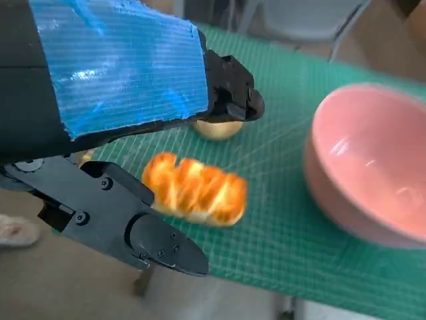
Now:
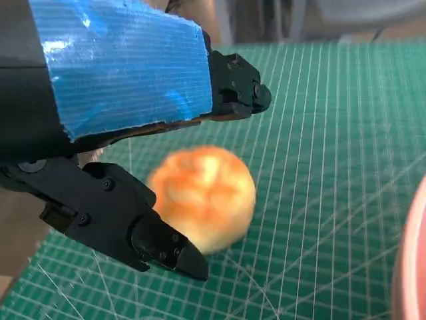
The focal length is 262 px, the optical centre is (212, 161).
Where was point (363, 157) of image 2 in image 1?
[293, 103]
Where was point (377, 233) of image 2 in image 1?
[296, 135]
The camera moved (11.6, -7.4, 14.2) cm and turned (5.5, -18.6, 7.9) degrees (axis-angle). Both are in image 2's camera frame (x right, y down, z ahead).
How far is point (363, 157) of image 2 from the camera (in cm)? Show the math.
Match in image 1: (293, 103)
Lens distortion: small
Without the rotation = (293, 103) rotated by (-5.5, 18.6, -7.9) degrees = (388, 103)
Parallax in y = 103 − 157 = -54 px
Pixels from centre = 103 − 161 = -58 px
Depth = (focal length × move down − pixels from centre × move ahead) / parallax = (262 × (-7.4) − (-58) × 14.2) / (-54) = (-1938.8 − (-823.6)) / (-54) = -1115.2 / (-54) = 20.7 cm
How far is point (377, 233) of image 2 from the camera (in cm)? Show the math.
Match in image 1: (296, 135)
Lens distortion: small
Without the rotation = (296, 135) rotated by (-5.5, 18.6, -7.9) degrees = (400, 138)
Parallax in y = 138 − 233 = -95 px
Pixels from centre = 138 − 161 = -23 px
Depth = (focal length × move down − pixels from centre × move ahead) / parallax = (262 × (-7.4) − (-23) × 14.2) / (-95) = (-1938.8 − (-326.6)) / (-95) = -1612.2 / (-95) = 17.0 cm
